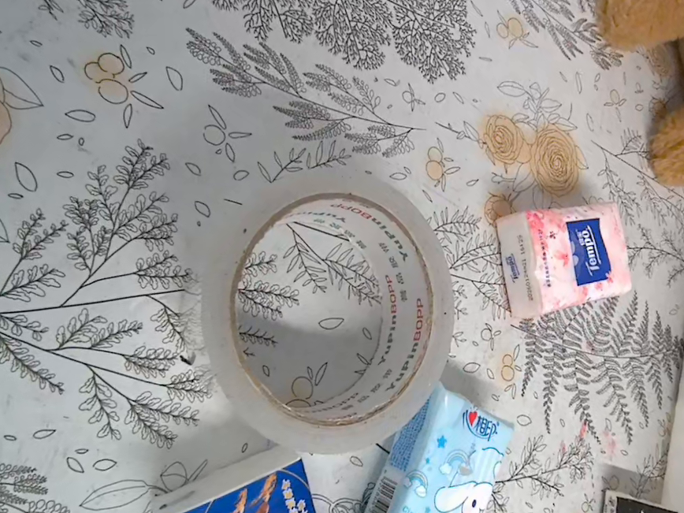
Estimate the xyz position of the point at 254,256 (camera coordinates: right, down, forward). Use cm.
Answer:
(-3.4, 0.1, 23.4)

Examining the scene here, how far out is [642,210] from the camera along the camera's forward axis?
0.34 meters

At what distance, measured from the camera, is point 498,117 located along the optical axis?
0.29 m

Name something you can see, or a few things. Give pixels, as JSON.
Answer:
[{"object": "clear tape roll", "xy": [328, 312]}]

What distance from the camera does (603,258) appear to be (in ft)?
0.90

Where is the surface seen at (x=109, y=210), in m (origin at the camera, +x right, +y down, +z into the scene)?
(-0.083, -0.015, 0.217)

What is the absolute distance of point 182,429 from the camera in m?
0.22

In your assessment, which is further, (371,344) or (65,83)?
(371,344)

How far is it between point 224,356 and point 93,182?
0.274 ft

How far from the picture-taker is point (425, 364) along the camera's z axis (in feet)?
0.69

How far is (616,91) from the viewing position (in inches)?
13.32

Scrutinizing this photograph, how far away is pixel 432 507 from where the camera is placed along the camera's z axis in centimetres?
21.9

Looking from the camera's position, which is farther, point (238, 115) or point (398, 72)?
point (398, 72)

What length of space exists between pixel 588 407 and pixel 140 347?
0.795 ft

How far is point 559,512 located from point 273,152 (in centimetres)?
23.7

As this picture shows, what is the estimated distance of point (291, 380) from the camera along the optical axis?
9.22 inches

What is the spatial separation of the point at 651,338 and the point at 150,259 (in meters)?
0.30

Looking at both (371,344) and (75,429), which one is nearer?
(75,429)
